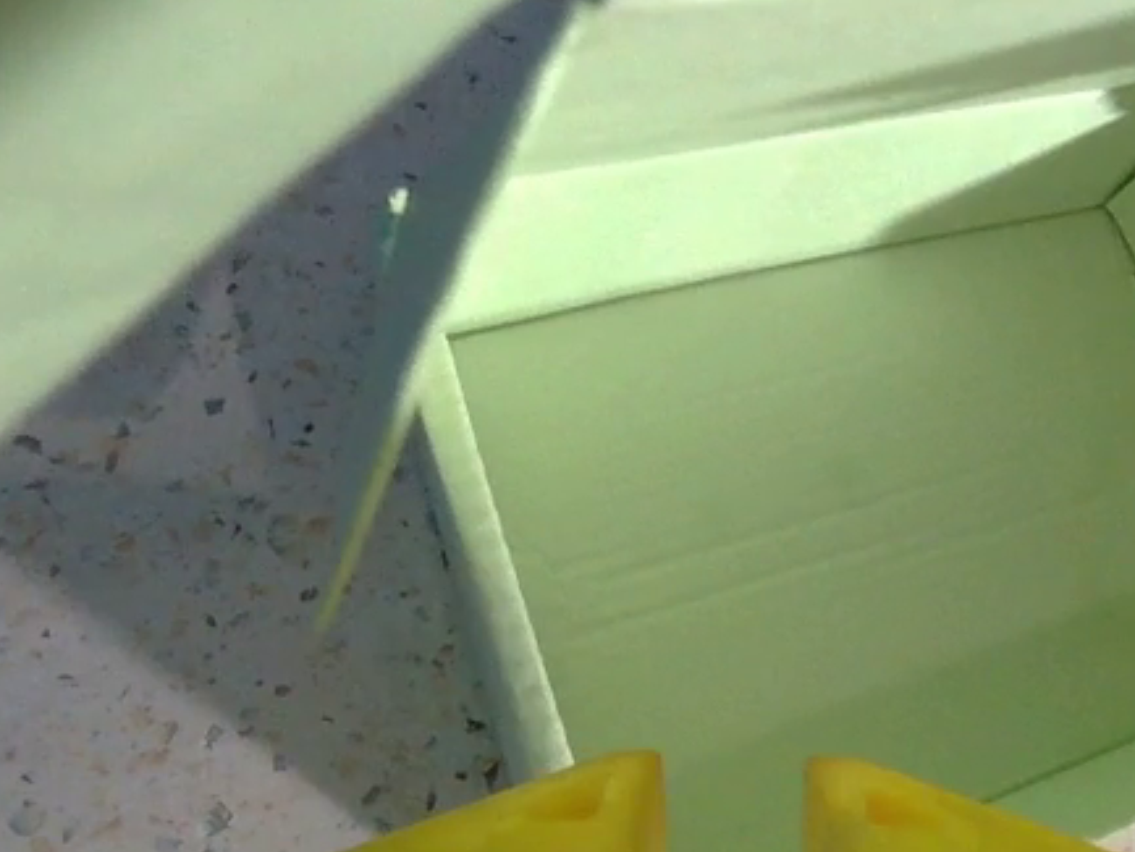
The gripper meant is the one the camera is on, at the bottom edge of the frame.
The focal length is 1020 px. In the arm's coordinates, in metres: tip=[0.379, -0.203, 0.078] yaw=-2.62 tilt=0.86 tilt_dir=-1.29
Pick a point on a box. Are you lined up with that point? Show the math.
Box: at (942, 418)
Where the gripper would land if lowered vertically: (616, 812)
Offset right in the image ≈ 0.058 m
Offset up in the image ≈ 0.068 m
Image right, in the arm's axes = (cos(yaw), sin(yaw)) = (cos(-2.62), sin(-2.62)) = (-0.867, -0.498)
Image up, in the arm's axes = (-sin(yaw), cos(yaw)) = (0.498, -0.867)
Move = offset right * image right + offset up * image up = 0.058 * (-0.867, -0.498) + 0.068 * (0.498, -0.867) = (-0.016, -0.088) m
Target = tip + move = (0.379, -0.203) + (-0.016, -0.088) = (0.363, -0.291) m
Distance to move = sqrt((-0.016)^2 + (-0.088)^2) = 0.089 m
Lined up (within 0.02 m)? 0.089 >= 0.02, so no
